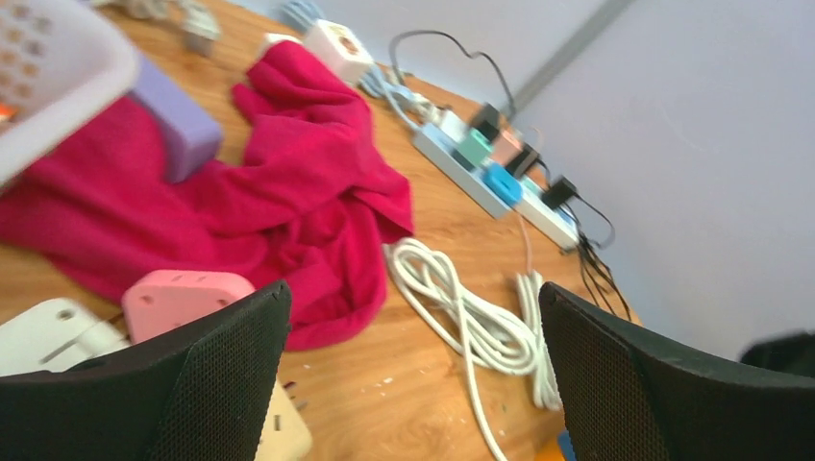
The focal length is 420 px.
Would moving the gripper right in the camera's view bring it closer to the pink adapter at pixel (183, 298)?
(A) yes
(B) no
B
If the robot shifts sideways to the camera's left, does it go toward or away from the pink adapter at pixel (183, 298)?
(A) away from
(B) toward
B
